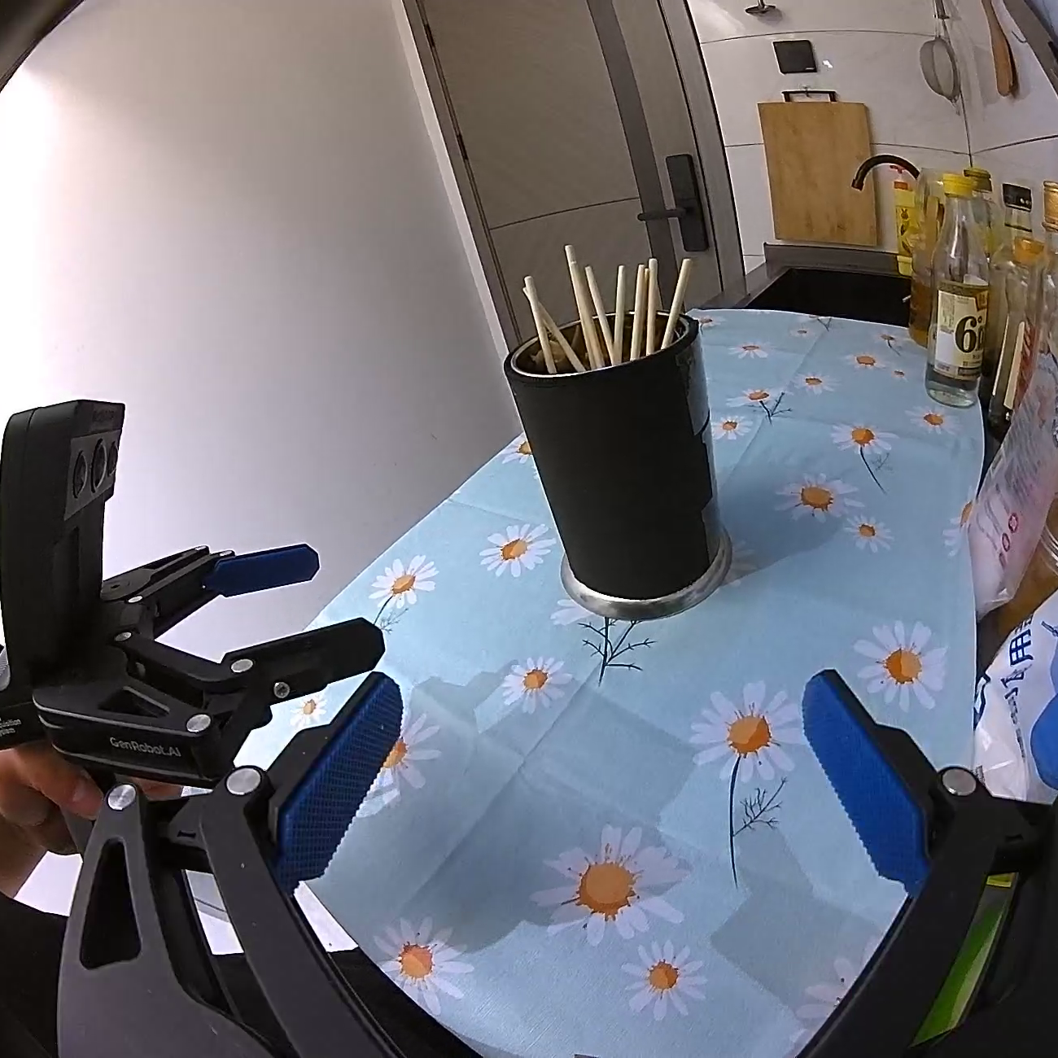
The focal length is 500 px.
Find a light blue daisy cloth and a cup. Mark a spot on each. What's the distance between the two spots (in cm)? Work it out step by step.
Light blue daisy cloth: at (602, 846), depth ≈ 20.9 cm
Cup: at (620, 442), depth ≈ 24.2 cm
Offset across the image ≈ 19.6 cm
Depth offset = 24.2 - 20.9 = 3.3 cm
Distance = √(offset across the image² + depth offset²) = √(19.6² + 3.3²) = 19.9 cm
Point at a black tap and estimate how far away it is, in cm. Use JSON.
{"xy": [878, 159], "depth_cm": 63.3}
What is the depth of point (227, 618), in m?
1.129
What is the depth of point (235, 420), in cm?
106.6
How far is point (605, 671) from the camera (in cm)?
29.0
